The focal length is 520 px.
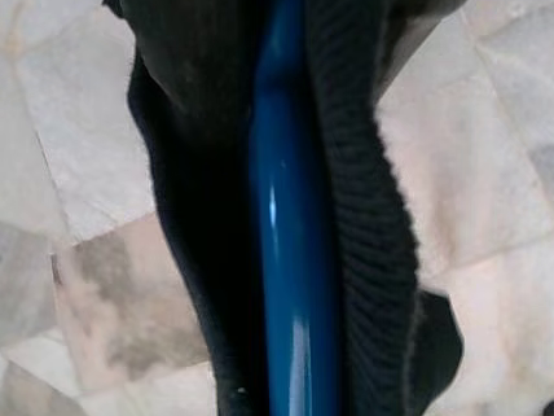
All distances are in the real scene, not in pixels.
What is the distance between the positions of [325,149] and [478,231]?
2.496 feet

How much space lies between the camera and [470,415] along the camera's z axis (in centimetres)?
91.5

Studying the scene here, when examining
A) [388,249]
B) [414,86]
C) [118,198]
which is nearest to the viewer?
[388,249]

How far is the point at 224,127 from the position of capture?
8.1 centimetres

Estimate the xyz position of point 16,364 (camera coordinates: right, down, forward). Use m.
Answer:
(-0.524, 0.314, 1.015)

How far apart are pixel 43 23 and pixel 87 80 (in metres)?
0.105

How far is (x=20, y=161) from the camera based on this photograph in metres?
0.840

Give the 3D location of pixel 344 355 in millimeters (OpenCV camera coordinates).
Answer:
(9, 20, 70)

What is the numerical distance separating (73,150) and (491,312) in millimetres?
715

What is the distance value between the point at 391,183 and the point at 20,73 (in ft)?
2.826

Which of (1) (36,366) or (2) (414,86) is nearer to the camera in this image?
(2) (414,86)

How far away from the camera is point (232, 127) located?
0.081m

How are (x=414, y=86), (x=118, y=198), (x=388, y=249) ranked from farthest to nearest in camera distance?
(x=118, y=198) > (x=414, y=86) > (x=388, y=249)

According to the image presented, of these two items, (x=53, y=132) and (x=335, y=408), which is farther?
(x=53, y=132)

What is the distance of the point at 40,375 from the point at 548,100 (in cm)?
101.3

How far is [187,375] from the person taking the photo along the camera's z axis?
97.8 centimetres

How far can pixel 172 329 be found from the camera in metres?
0.940

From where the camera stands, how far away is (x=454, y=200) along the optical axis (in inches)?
29.78

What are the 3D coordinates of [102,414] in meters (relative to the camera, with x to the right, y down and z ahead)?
(-0.355, 0.419, 1.045)

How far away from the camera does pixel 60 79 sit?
2.558 ft

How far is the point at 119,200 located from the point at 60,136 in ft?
0.462

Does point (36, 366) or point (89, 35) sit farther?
point (36, 366)

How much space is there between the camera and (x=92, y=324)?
3.148 feet
